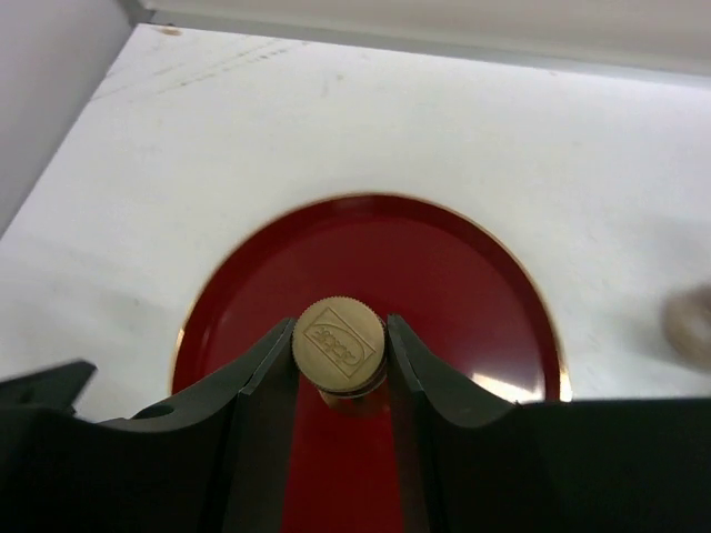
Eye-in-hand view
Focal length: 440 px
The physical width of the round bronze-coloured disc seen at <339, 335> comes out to 2.4cm.
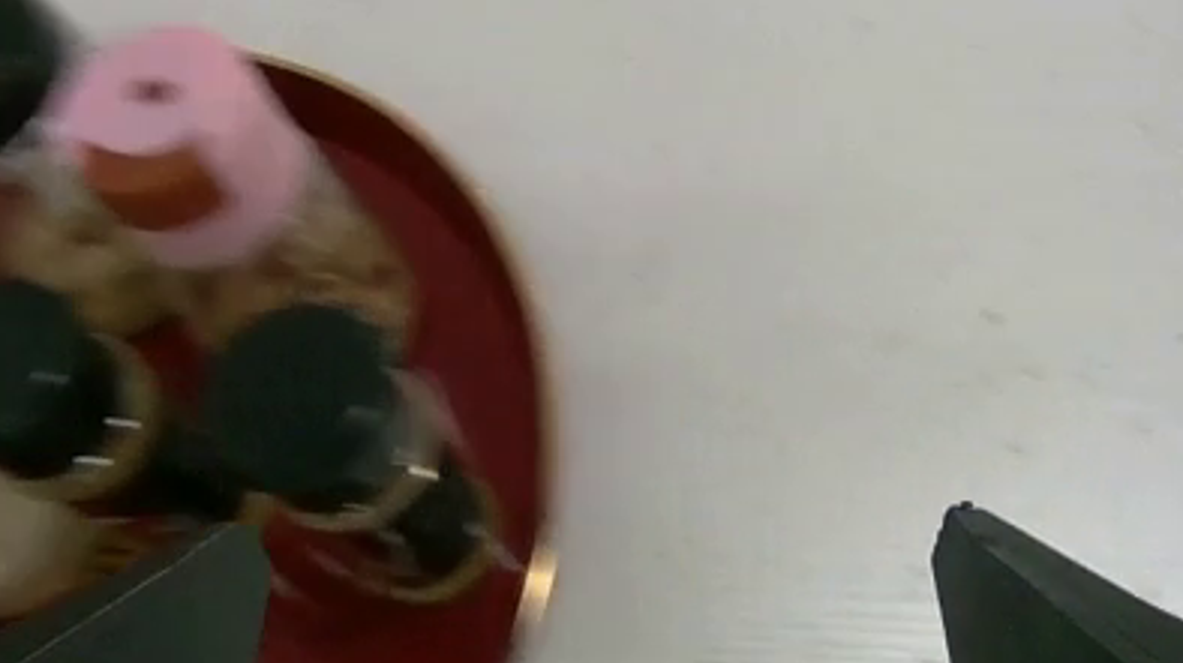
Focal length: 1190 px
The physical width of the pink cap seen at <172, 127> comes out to 5.8cm.
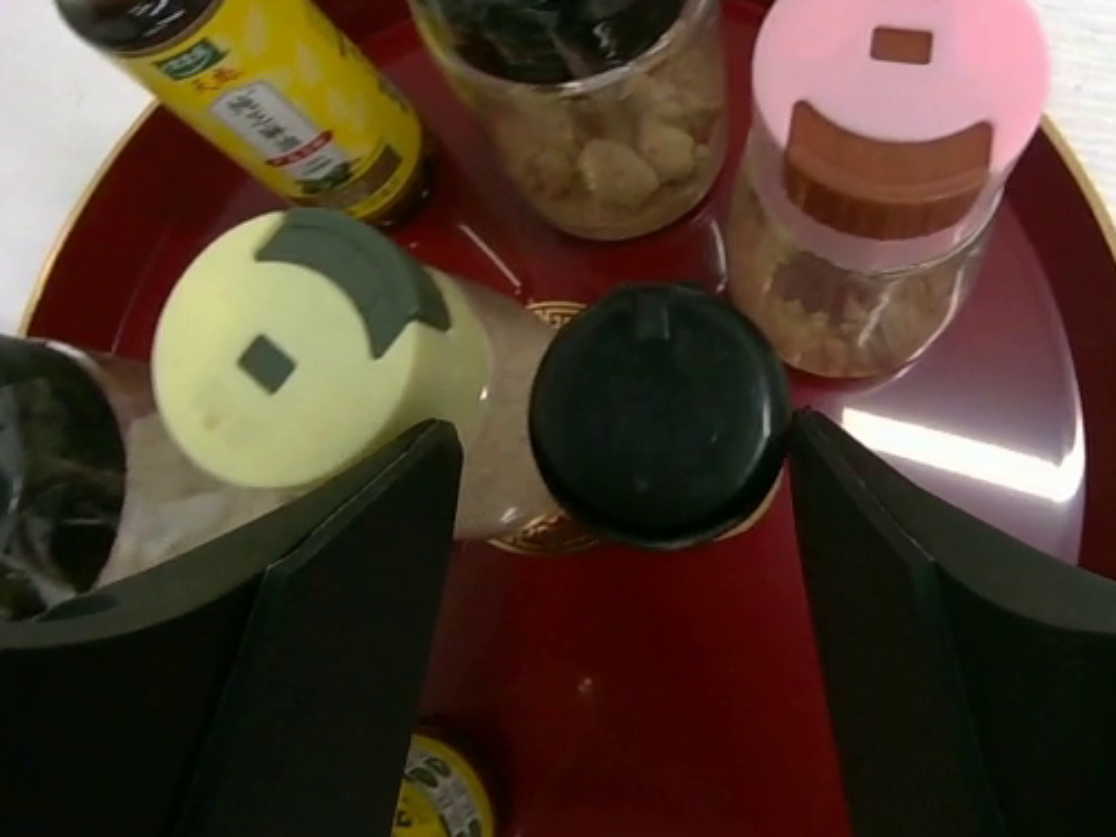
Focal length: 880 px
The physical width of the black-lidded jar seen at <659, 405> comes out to 4.0cm.
